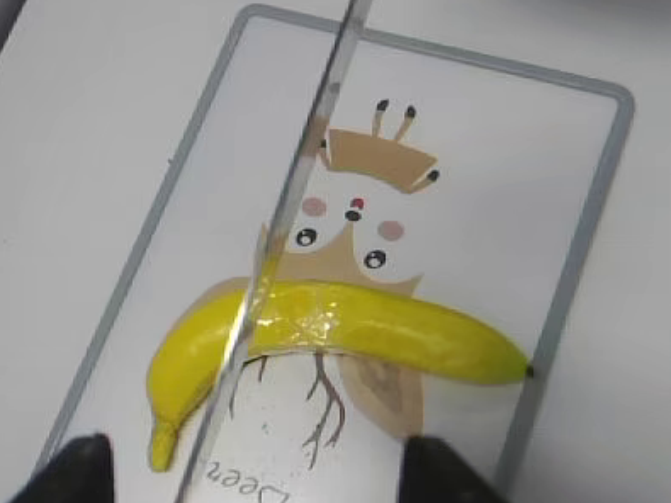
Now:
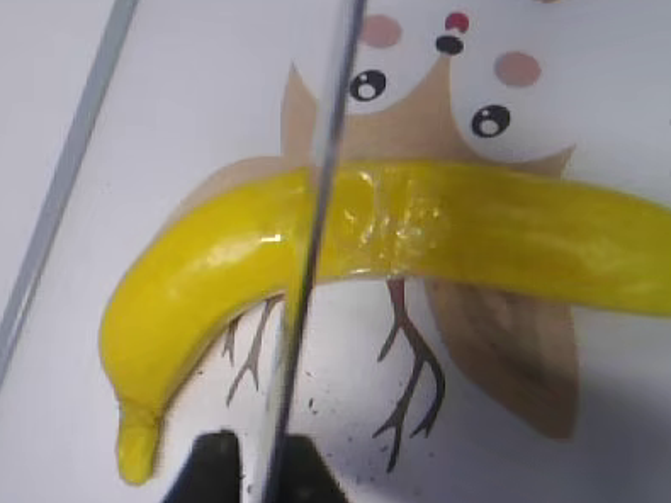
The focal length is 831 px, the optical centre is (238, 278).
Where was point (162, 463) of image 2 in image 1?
[175, 460]
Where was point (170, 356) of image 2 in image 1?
[180, 386]
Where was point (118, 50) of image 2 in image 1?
[161, 211]
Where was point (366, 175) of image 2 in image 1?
[299, 286]
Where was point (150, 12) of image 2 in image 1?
[181, 190]
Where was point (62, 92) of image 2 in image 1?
[125, 234]
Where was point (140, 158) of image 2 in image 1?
[169, 274]
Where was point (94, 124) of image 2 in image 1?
[143, 254]
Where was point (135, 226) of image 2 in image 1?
[164, 315]
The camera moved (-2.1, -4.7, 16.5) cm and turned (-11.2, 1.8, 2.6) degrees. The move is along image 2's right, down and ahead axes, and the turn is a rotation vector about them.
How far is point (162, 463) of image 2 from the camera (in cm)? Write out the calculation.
Same point in image 1: (175, 460)
Lens distortion: small
With the camera's turn undone = (175, 460) rotated by (11.2, -1.8, -2.6) degrees = (155, 298)
Parallax in y = 298 - 463 = -165 px
Pixels from centre = 298 - 278 = 20 px
Depth = (focal length × move down - pixels from centre × move ahead) / parallax = (831 × (-4.7) - 20 × 16.5) / (-165) = (-3905.7 - 330) / (-165) = -4235.7 / (-165) = 25.7 cm
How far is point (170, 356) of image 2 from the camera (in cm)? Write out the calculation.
Same point in image 1: (180, 386)
Lens distortion: small
With the camera's turn undone = (180, 386) rotated by (11.2, -1.8, -2.6) degrees = (155, 226)
Parallax in y = 226 - 356 = -130 px
Pixels from centre = 226 - 278 = -52 px
Depth = (focal length × move down - pixels from centre × move ahead) / parallax = (831 × (-4.7) - (-52) × 16.5) / (-130) = (-3905.7 - (-858)) / (-130) = -3047.7 / (-130) = 23.4 cm
